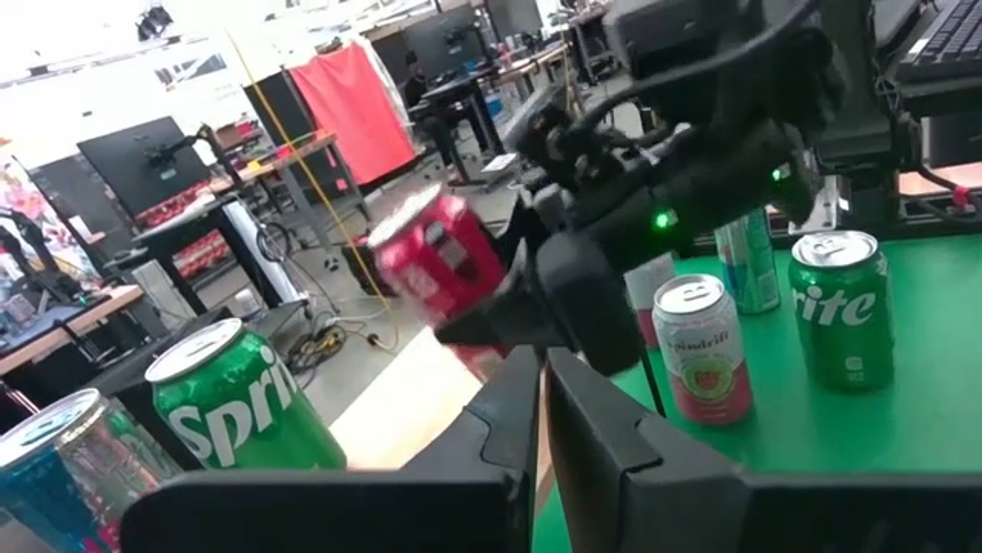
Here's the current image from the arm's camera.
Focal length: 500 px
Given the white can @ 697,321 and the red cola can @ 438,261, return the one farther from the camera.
The white can is further.
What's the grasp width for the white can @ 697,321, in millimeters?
About 62 millimeters across.
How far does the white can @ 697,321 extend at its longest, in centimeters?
Maybe 13.0 centimeters.
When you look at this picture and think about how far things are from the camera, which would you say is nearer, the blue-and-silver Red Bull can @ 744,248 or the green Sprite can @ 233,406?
The green Sprite can is in front.
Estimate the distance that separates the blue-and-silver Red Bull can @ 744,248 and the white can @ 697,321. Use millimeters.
Around 171 millimeters.
